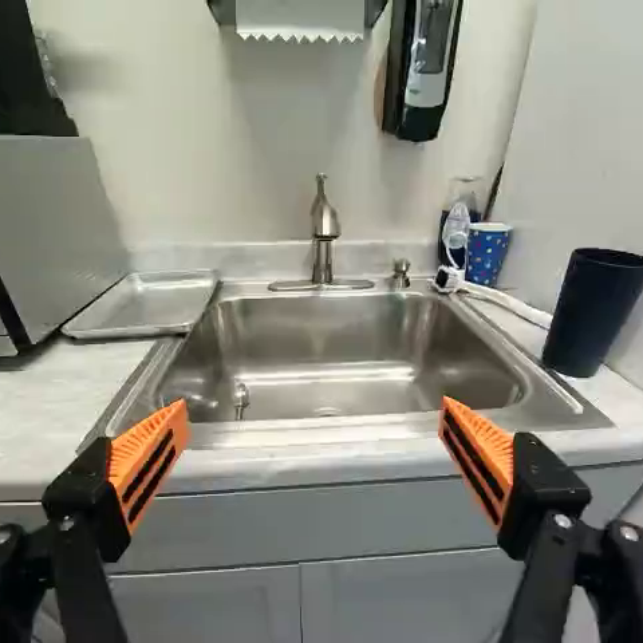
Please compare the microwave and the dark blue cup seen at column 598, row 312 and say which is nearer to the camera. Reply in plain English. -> Of the microwave and the dark blue cup seen at column 598, row 312, nearest the camera position is the dark blue cup.
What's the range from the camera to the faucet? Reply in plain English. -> The picture puts the faucet at a depth of 69.8 centimeters.
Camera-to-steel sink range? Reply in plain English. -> The steel sink has a depth from the camera of 80.4 centimeters.
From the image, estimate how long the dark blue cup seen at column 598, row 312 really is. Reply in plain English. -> In the real world, the longest dimension of the dark blue cup seen at column 598, row 312 is about 18.4 centimeters.
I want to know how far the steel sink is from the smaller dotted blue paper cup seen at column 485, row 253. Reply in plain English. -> A string stretched from the steel sink to the smaller dotted blue paper cup seen at column 485, row 253 would measure 41.1 centimeters.
